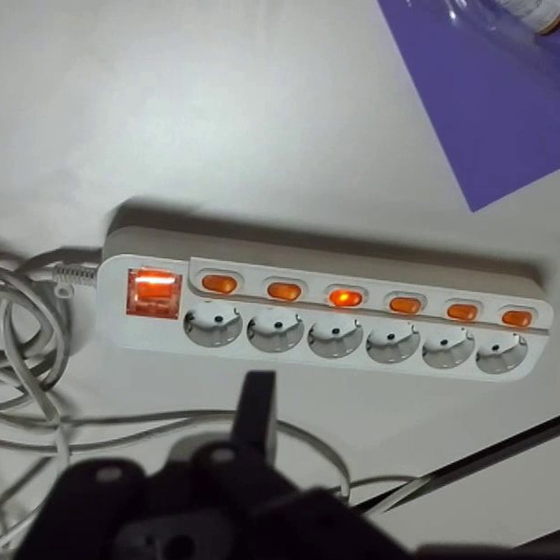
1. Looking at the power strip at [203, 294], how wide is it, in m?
Around 0.082 meters.
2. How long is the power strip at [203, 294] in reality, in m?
Around 0.312 meters.
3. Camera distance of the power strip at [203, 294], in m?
Around 0.426 meters.
